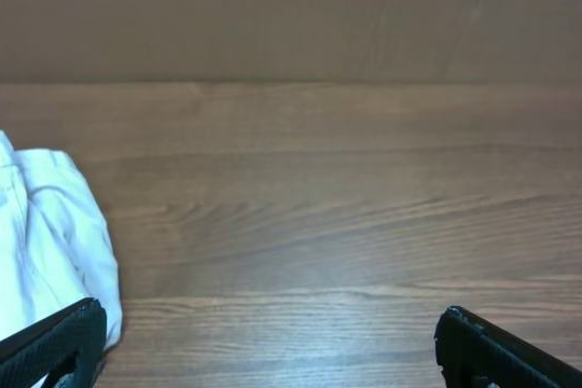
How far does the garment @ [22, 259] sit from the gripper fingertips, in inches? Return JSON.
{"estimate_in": 12.6}
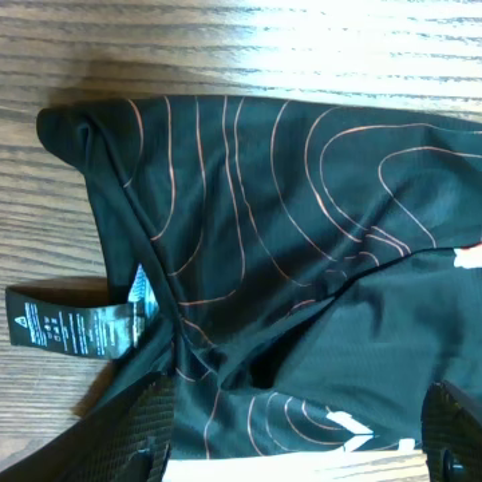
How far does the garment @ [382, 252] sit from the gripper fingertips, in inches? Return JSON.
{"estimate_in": 3.8}
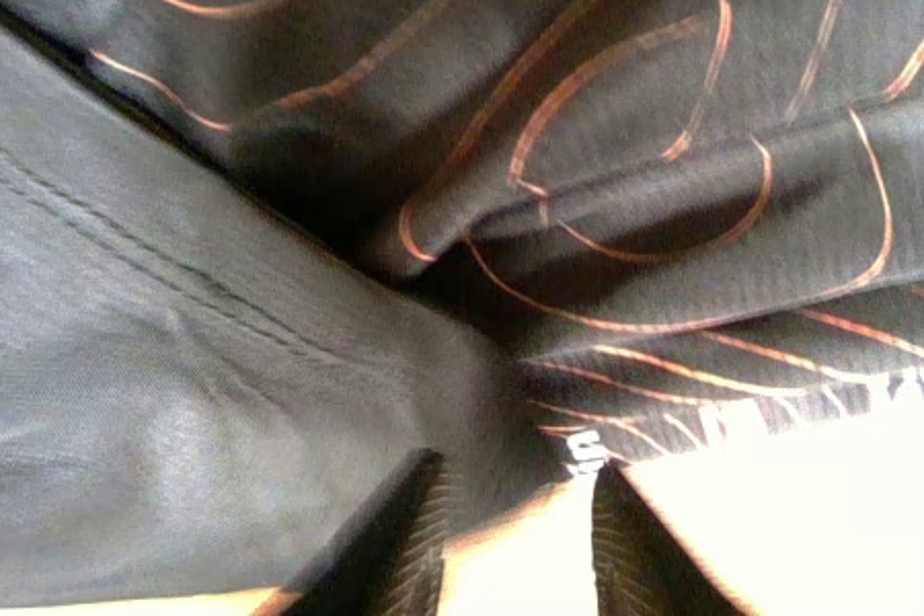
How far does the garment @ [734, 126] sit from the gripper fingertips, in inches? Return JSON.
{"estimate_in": 2.3}
